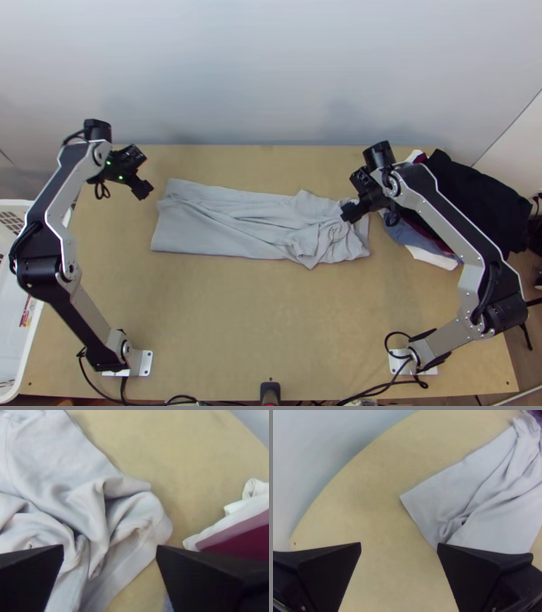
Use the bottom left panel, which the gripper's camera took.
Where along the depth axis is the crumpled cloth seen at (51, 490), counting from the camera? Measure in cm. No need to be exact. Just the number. 19
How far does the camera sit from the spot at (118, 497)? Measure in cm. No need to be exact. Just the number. 21
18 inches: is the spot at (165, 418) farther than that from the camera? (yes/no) No
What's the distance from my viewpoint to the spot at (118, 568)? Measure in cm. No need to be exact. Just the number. 22
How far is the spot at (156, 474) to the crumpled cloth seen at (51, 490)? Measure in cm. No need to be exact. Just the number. 13
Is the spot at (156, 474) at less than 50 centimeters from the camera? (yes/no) Yes
